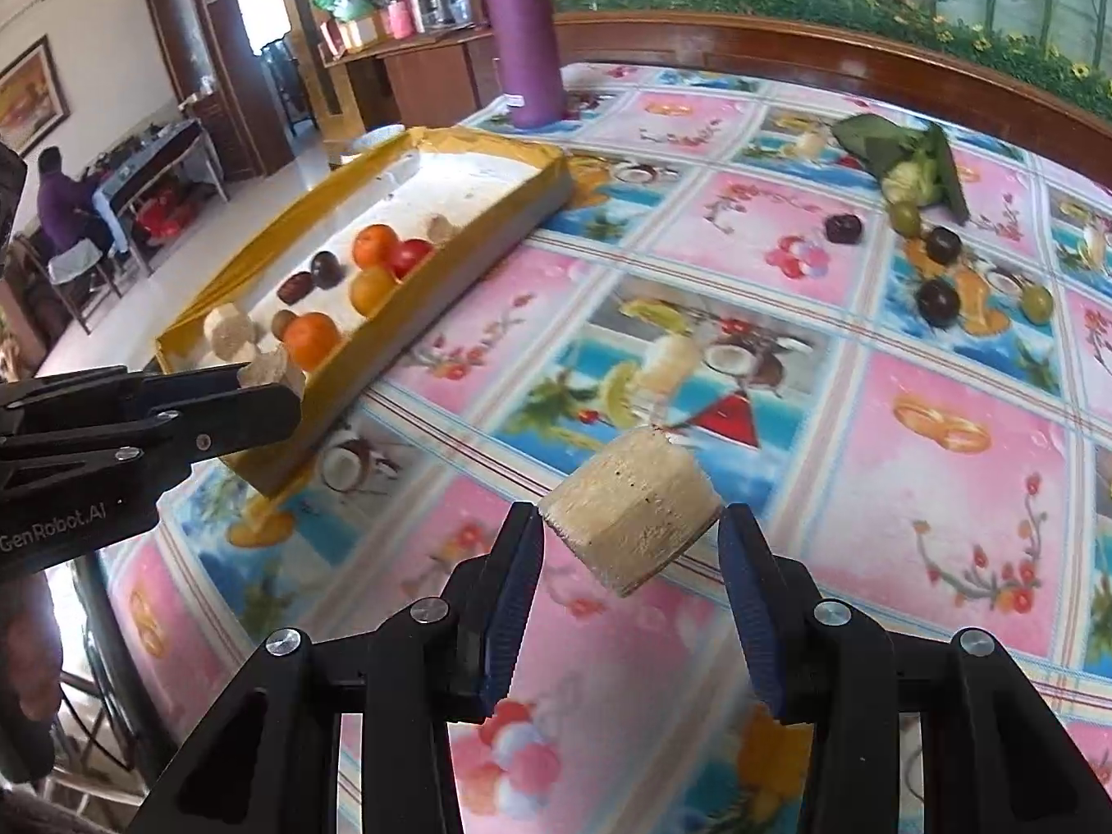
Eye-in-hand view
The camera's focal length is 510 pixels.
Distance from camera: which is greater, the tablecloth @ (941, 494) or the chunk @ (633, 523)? the tablecloth
